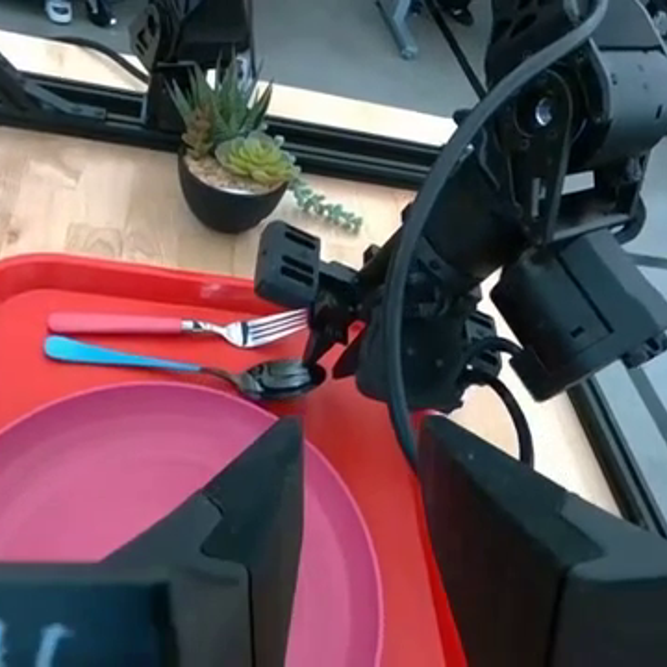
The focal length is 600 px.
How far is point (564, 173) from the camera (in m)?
0.244
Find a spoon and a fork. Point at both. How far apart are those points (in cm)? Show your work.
Spoon: at (280, 378), depth ≈ 43.0 cm
Fork: at (254, 332), depth ≈ 47.3 cm
Difference in the image plane ≈ 4.0 cm
Depth difference = 47.3 − 43.0 = 4.3 cm
Distance = √(difference in the image plane² + depth difference²) = √(4.0² + 4.3²) = 5.9 cm
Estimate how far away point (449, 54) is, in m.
3.300
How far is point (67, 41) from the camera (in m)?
0.686
